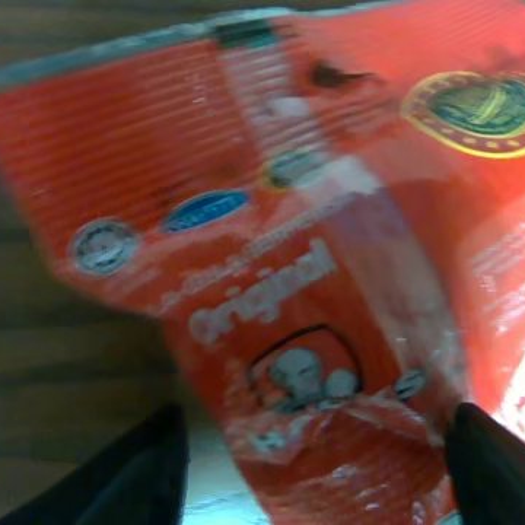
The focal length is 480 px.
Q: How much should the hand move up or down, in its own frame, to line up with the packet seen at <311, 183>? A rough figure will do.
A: Move 5 centimetres up.
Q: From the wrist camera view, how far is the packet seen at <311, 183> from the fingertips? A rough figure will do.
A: Estimated at 5 centimetres.
